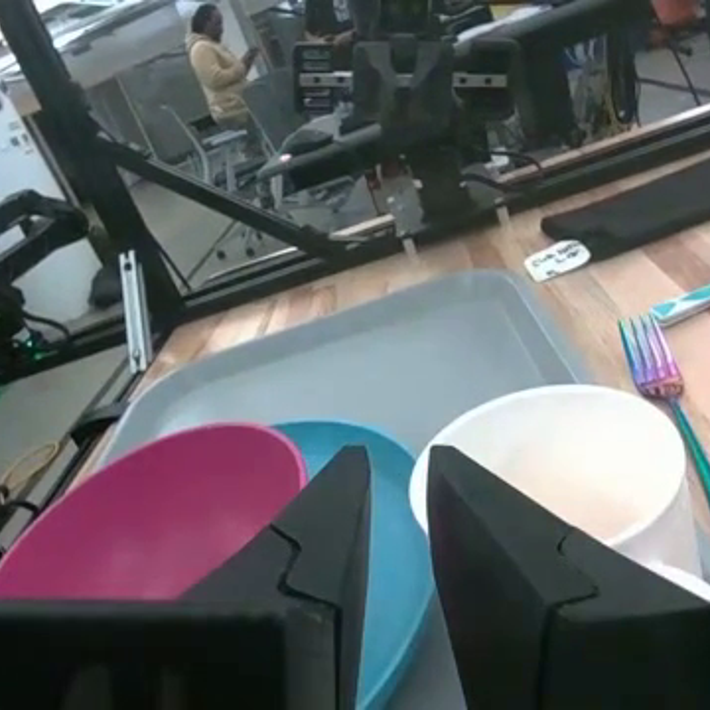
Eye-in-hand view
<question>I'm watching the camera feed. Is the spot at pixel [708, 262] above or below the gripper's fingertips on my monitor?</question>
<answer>above</answer>
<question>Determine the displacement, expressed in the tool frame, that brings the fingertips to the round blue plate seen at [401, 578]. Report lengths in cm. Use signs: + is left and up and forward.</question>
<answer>(-2.1, -14.9, 15.1)</answer>
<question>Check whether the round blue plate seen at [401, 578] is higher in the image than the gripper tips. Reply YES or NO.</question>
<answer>NO</answer>
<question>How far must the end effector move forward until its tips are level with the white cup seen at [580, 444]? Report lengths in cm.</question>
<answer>11.5</answer>
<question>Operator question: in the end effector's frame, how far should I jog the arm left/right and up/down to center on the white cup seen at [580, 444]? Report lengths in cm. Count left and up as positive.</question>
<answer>(-8.0, -5.8)</answer>
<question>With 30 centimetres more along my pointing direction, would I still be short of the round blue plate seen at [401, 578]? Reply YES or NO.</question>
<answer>NO</answer>
